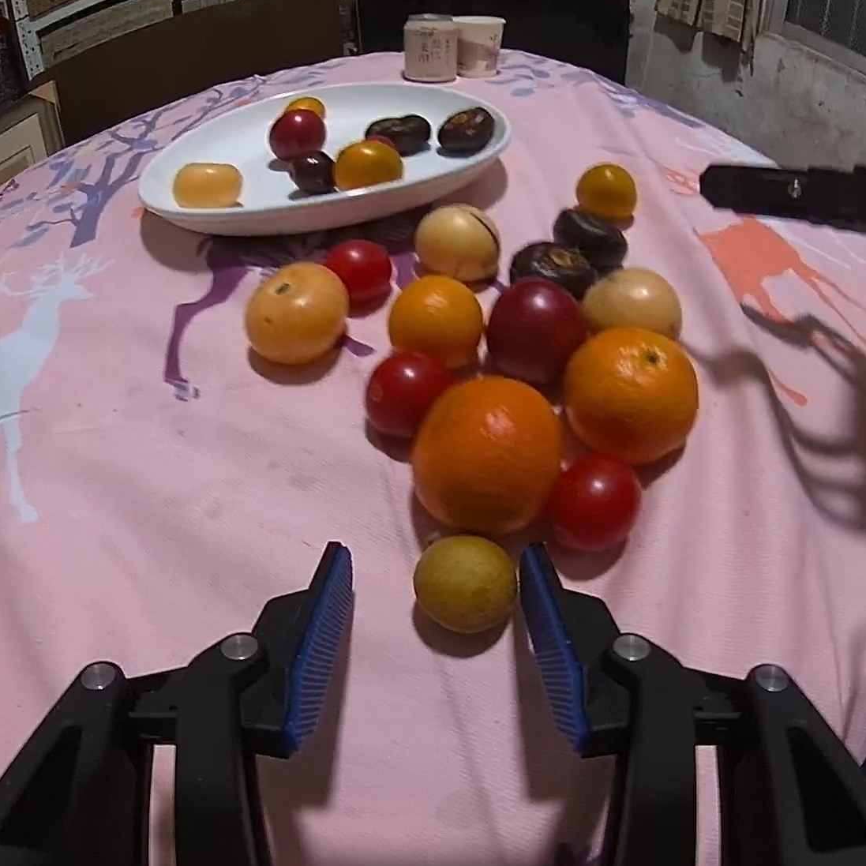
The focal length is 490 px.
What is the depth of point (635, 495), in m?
0.129
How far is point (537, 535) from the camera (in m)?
0.141
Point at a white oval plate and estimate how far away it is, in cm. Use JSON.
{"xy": [220, 213], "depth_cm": 20.3}
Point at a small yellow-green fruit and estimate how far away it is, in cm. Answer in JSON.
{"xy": [465, 584], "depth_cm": 11.2}
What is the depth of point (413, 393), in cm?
14.9
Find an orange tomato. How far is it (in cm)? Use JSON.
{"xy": [368, 163], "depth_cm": 22.4}
